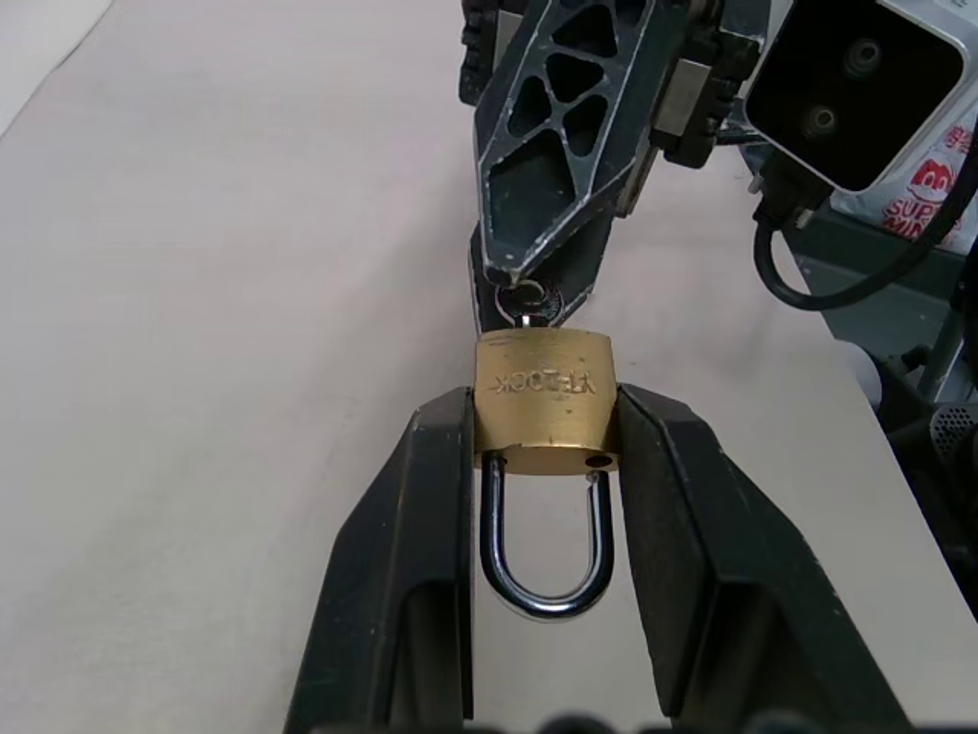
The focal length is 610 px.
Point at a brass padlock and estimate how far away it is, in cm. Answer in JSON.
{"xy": [544, 381], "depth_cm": 9.1}
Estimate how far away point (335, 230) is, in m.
0.267
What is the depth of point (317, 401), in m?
0.215
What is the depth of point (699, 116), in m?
0.129
